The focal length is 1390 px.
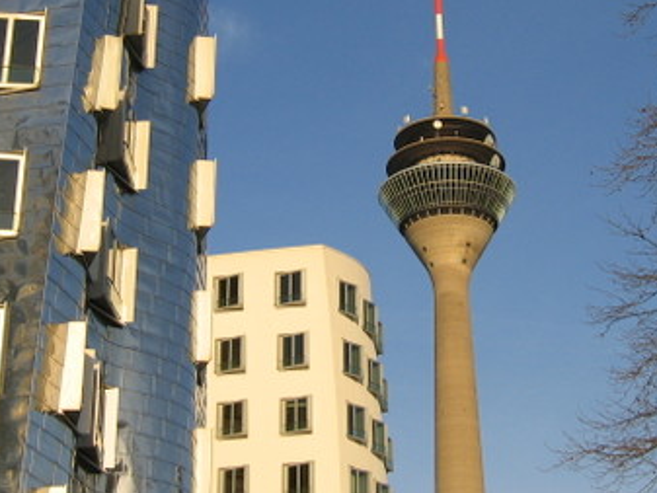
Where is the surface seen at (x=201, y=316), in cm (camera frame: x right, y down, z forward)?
(-362, 200, 4023)

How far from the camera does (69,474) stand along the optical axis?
31.5 metres

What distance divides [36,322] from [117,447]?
619 centimetres

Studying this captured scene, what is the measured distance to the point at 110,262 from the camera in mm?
35207

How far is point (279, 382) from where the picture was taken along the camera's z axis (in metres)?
61.4

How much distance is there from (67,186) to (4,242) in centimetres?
208

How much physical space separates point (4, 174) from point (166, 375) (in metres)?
8.41

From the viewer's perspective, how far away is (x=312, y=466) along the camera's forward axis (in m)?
59.4

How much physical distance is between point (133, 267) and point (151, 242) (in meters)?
2.06

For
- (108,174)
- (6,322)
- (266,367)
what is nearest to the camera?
(6,322)

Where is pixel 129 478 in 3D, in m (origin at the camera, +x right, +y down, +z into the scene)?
(-5.00, 5.84, 35.63)

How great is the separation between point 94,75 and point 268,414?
2917cm

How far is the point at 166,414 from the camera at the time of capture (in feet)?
123

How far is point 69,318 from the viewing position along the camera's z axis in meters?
31.9

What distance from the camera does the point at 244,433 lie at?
60849mm

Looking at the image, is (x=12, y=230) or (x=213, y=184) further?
(x=213, y=184)

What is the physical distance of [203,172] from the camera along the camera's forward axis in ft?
137

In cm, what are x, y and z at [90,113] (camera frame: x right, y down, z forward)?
(-579, -323, 3415)

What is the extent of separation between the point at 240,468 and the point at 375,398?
746 centimetres

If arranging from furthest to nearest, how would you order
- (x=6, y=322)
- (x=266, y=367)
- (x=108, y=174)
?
(x=266, y=367), (x=108, y=174), (x=6, y=322)

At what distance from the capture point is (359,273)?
65.5m

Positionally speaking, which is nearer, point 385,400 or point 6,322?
point 6,322
